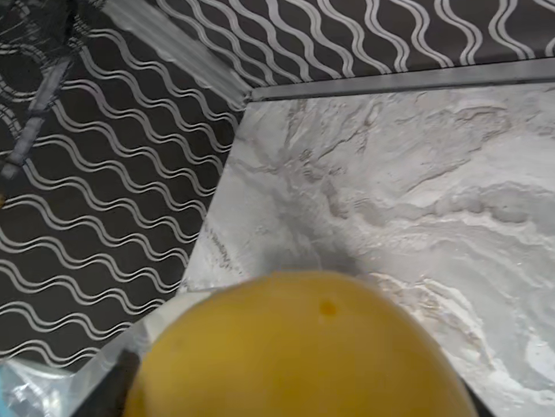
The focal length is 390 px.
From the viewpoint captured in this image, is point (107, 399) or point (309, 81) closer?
point (107, 399)

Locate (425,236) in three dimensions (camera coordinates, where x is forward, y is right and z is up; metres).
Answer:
(0.382, 0.144, -0.023)

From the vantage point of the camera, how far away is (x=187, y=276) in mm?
615

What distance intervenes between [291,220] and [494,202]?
9.38 inches

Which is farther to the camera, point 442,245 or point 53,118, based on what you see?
point 53,118

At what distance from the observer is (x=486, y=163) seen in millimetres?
361

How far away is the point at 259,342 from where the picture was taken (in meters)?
0.069

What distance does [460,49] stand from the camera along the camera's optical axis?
1.343 feet

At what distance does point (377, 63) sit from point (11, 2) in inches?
18.86

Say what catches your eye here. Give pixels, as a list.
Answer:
- yellow potato-like food (304, 392)

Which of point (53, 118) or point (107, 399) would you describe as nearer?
point (107, 399)

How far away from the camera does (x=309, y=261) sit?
18.43 inches

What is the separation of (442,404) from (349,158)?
1.376 feet

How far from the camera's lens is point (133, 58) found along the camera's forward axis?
587mm

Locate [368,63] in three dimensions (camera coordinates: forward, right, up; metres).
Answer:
(0.499, 0.122, 0.183)

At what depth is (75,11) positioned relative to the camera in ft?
1.342

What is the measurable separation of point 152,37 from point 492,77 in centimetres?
48.6

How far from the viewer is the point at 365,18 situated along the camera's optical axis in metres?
0.424
